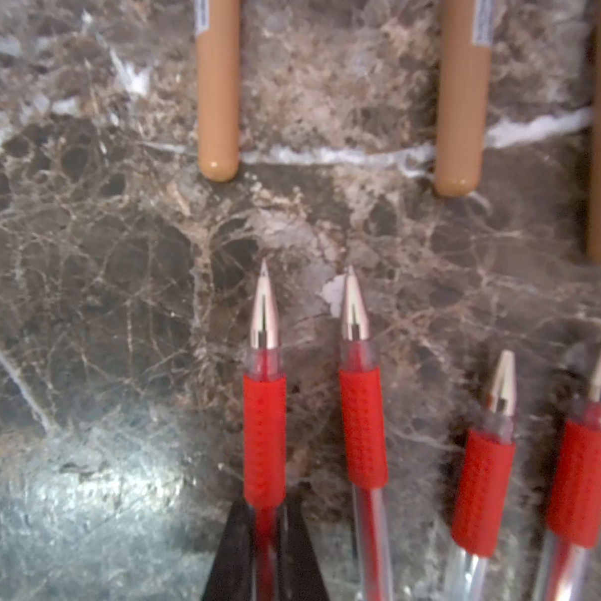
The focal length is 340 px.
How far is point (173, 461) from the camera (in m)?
0.099
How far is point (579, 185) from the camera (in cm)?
8.9
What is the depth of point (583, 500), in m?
0.089
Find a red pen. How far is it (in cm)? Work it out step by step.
Pixel: (265, 380)
Edge pixels: (244, 431), (285, 431)
Span in the image = 285 − 244 = 41 px
Real span ≈ 1.0 cm
Depth = focal length × real span / span in the image = 340 × 1.0 / 41 = 8.3 cm
